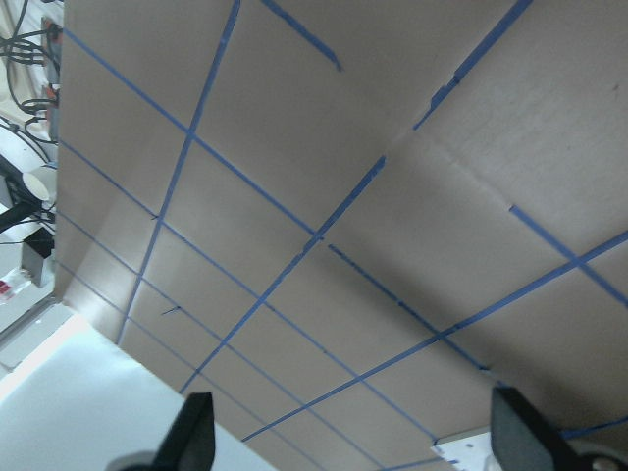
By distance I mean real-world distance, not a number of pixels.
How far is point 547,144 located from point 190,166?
0.502 metres

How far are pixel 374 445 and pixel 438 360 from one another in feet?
1.270

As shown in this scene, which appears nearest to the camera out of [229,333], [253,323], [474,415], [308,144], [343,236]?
[308,144]

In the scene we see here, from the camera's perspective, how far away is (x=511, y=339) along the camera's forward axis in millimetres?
628

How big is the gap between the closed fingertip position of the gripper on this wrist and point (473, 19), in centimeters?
38.2

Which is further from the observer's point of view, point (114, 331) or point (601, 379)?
point (114, 331)

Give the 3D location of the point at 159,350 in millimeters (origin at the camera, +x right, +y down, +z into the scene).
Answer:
(-427, 314, 1243)

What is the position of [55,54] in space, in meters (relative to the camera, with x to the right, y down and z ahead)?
(-0.435, -0.302, 0.758)

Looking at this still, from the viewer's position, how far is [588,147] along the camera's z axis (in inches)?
17.12

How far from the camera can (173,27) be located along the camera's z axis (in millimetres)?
573

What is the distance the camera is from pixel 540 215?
499mm

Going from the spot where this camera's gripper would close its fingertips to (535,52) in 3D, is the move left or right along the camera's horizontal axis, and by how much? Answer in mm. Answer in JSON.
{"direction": "right", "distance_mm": 184}

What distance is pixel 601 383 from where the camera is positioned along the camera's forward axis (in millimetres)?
603

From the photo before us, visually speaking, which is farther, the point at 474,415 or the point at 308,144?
the point at 474,415

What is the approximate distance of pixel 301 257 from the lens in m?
0.728

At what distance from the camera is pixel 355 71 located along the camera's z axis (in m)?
0.496

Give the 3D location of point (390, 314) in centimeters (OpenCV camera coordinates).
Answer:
(11.5, 12.3, 71.3)

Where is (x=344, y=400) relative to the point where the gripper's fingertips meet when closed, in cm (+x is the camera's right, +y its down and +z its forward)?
(4.8, 28.3, 78.2)

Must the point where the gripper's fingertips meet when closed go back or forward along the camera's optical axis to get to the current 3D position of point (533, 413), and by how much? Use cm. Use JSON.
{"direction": "back", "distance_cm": 3.4}

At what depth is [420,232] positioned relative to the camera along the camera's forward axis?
58.7 centimetres

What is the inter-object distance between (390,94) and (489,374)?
0.452 metres

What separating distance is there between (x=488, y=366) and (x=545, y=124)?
0.390 metres

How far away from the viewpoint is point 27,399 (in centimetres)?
209.4

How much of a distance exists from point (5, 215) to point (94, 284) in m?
0.278

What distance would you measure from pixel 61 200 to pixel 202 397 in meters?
0.999

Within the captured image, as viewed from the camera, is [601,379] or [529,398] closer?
[601,379]

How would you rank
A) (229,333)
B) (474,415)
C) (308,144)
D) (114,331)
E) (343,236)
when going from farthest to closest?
(114,331) > (229,333) > (474,415) > (343,236) > (308,144)
